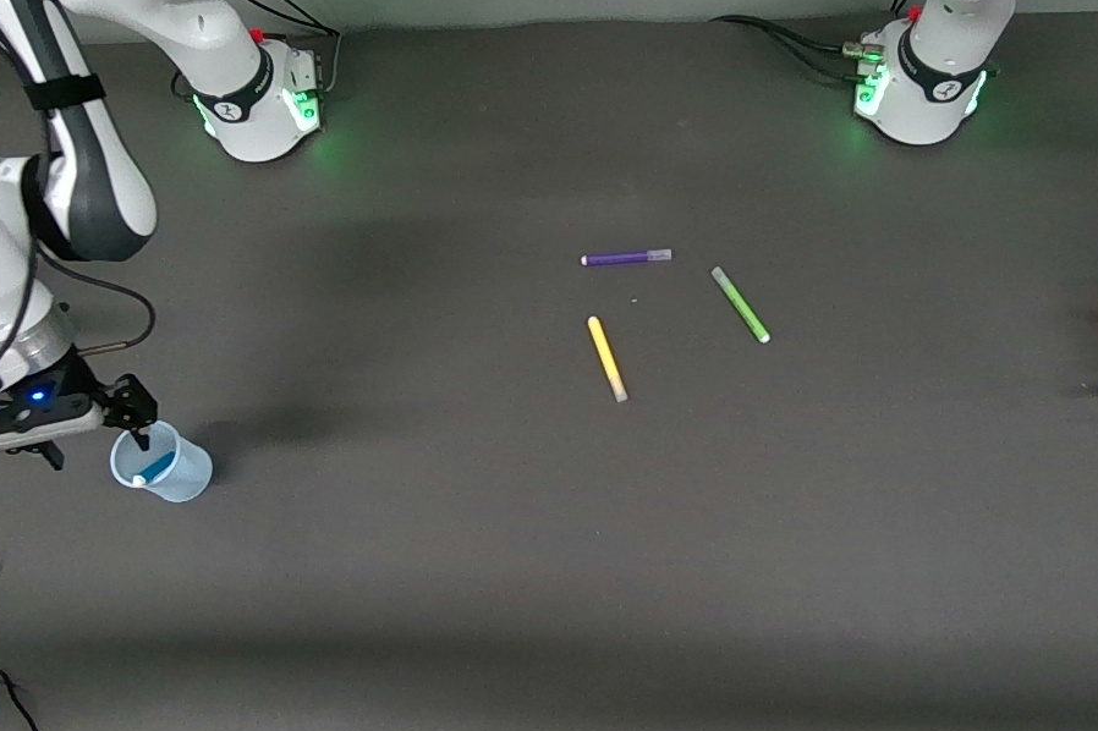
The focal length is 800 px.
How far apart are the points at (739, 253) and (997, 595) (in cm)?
56.6
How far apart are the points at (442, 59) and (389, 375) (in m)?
0.561
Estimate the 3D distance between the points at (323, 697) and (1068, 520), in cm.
96.4
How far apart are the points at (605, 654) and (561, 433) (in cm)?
29.2
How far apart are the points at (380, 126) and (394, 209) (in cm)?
16.2
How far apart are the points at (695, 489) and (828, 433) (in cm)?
19.7
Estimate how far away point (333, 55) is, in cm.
132.3
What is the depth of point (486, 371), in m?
1.131
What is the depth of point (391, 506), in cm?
106.4
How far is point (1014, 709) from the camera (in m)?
0.942
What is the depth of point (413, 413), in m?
1.112
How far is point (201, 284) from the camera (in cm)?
119.4
